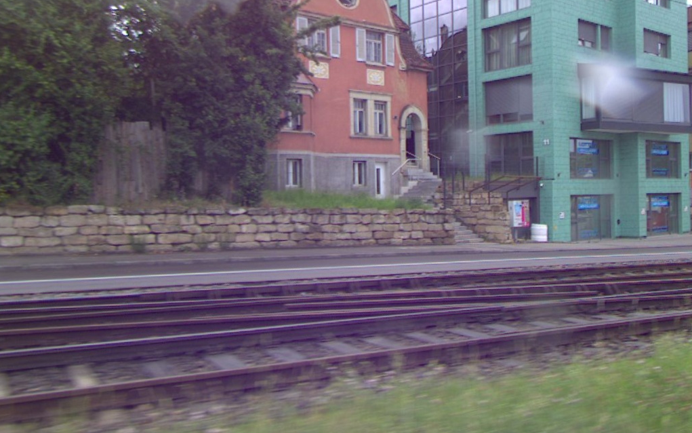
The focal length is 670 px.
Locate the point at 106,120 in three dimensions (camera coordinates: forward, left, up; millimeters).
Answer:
(19901, 7176, 2763)

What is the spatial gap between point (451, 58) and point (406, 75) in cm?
1313

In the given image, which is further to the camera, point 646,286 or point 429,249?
point 429,249

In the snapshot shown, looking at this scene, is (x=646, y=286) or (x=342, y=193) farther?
(x=342, y=193)

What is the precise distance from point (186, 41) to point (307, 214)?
6.60 meters

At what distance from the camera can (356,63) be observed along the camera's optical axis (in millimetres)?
31177

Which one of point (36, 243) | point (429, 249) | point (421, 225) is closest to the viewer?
point (36, 243)

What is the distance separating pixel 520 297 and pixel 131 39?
1575cm

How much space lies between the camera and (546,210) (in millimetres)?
34218

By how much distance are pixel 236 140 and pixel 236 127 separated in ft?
1.59

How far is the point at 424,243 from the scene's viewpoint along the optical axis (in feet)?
76.6

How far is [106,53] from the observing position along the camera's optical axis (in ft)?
63.1

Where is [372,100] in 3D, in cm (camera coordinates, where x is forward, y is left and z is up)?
(3222, -130, 540)

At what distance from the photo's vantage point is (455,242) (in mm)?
23819

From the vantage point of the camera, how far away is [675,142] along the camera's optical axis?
4065cm

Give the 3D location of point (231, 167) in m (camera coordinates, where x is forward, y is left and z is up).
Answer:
(22.14, 3.80, 1.58)

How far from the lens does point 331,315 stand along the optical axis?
7912 millimetres

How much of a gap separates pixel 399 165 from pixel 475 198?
459 cm

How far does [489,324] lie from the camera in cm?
810

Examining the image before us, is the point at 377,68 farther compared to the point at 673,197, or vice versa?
the point at 673,197

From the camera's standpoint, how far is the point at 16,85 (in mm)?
18213

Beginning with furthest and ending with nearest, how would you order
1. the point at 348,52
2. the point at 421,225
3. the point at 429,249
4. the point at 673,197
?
1. the point at 673,197
2. the point at 348,52
3. the point at 421,225
4. the point at 429,249

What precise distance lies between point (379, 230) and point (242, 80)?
6.88 meters
